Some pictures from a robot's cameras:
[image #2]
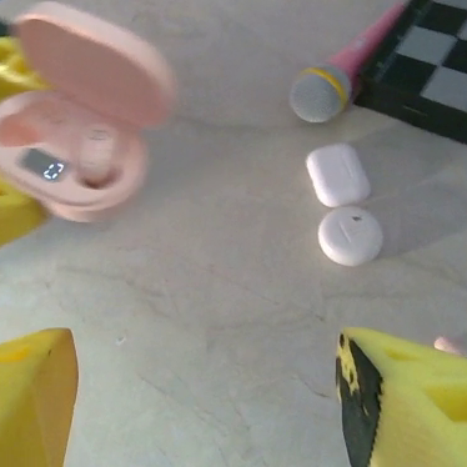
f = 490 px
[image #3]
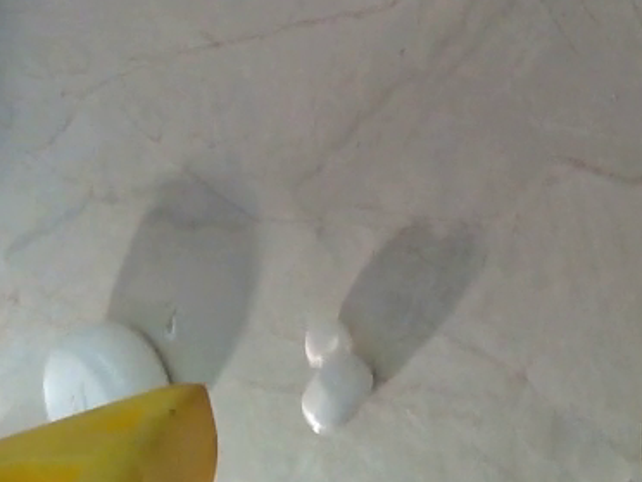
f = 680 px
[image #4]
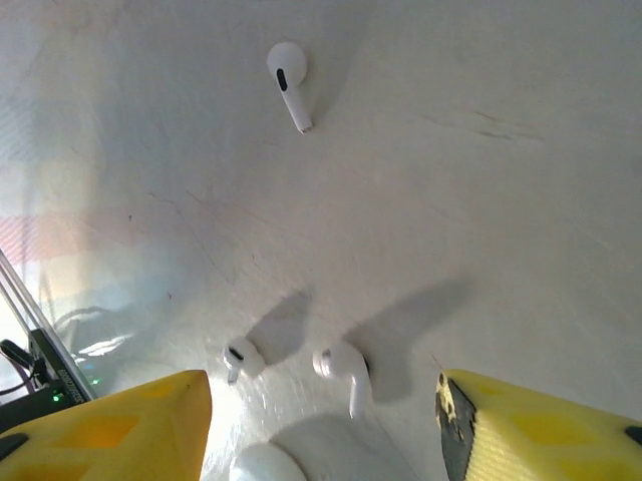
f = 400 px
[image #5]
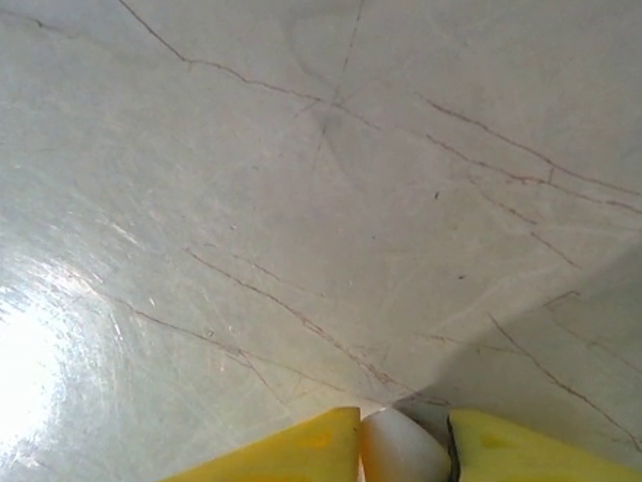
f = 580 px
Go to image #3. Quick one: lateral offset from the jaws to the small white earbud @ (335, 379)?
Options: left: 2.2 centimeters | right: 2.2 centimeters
left: 2.2 centimeters
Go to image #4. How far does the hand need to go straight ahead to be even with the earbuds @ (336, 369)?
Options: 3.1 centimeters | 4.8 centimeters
4.8 centimeters
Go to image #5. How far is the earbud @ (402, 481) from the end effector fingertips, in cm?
0.8 centimeters
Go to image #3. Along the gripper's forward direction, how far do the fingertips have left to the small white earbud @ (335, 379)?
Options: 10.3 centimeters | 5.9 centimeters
5.9 centimeters
